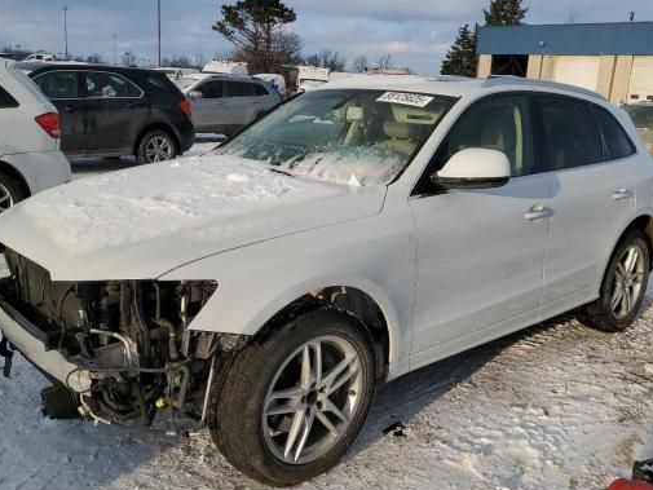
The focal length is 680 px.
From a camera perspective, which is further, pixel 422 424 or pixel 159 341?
pixel 422 424

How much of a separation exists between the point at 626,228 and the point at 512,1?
63.8 meters

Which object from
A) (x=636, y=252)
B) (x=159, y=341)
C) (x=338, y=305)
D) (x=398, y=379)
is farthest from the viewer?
(x=636, y=252)

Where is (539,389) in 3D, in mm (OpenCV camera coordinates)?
(1267, 860, 4008)

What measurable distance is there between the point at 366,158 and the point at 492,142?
815 millimetres

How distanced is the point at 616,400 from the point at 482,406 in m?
0.85

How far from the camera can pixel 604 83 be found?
3613cm

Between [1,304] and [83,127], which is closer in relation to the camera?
[1,304]

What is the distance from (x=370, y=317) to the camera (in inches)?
125

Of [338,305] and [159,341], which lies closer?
[159,341]

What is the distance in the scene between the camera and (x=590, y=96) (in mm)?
4715

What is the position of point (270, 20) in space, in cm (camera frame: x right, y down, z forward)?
(-332, -1342, 4071)

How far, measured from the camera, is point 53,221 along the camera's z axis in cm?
293

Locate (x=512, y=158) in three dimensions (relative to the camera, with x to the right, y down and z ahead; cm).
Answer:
(107, -50, 390)

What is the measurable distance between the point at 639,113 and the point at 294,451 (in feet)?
39.7

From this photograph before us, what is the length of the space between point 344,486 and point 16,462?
1476 mm

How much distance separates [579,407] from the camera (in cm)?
382

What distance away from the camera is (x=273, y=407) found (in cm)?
280

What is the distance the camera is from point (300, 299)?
2.82m

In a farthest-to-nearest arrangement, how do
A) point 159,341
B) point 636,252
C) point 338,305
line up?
1. point 636,252
2. point 338,305
3. point 159,341

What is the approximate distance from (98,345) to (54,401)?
403mm

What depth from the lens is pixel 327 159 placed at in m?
3.57

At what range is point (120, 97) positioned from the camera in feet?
34.2
